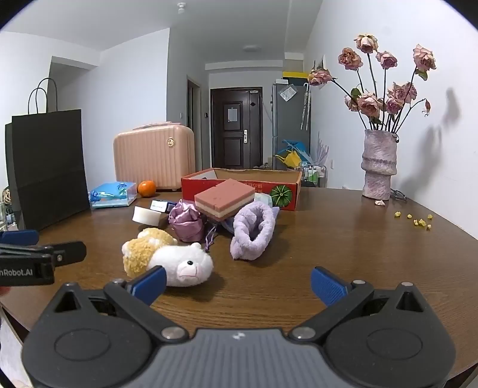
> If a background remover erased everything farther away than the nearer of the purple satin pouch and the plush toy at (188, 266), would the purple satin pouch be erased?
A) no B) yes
B
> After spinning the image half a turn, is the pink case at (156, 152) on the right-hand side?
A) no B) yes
B
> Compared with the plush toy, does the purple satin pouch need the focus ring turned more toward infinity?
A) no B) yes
B
